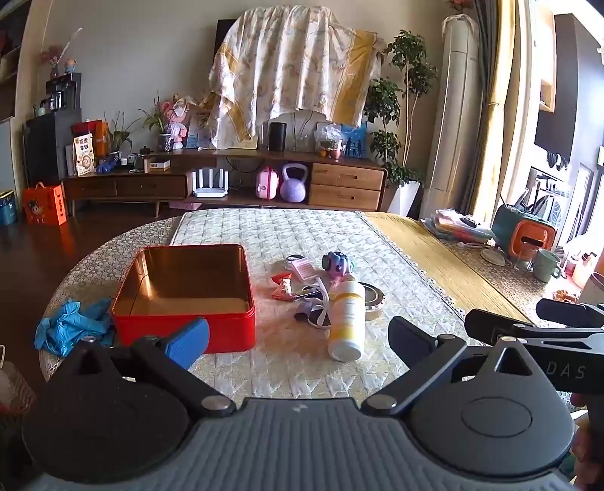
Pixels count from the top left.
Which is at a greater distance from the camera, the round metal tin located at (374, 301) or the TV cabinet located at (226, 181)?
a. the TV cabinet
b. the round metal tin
a
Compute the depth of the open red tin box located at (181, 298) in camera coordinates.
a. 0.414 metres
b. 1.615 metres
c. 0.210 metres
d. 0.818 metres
a
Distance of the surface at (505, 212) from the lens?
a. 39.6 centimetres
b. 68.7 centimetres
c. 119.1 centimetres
b
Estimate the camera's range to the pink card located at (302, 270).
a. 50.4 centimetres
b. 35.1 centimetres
a
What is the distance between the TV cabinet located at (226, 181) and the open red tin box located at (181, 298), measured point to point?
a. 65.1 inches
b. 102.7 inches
a
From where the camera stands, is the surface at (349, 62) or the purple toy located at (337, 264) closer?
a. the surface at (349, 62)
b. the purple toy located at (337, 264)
b
